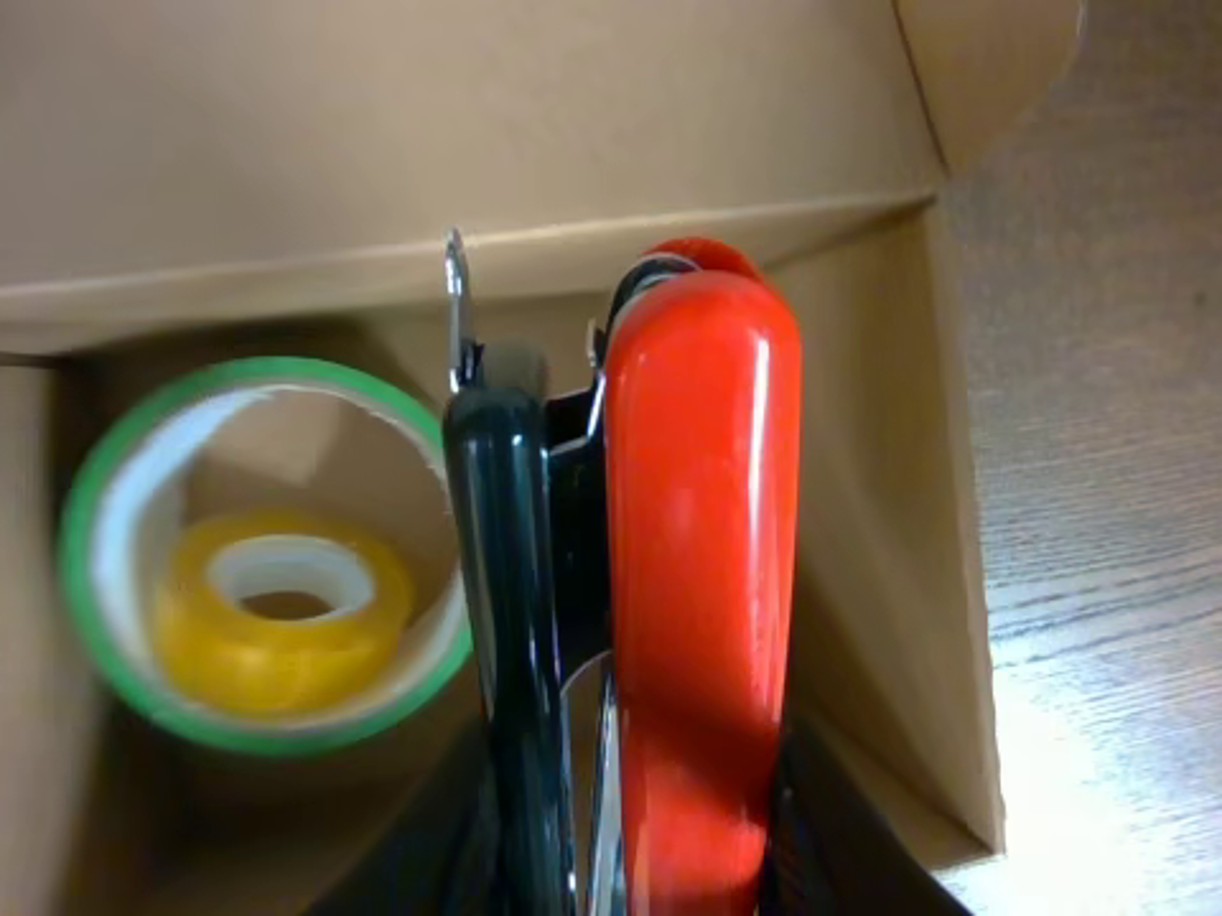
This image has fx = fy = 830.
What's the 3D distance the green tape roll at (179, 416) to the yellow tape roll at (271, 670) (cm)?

5.9 cm

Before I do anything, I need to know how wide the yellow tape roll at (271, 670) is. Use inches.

2.1 in

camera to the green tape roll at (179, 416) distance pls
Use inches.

6.9 in

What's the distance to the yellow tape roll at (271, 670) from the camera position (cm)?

18.1 cm

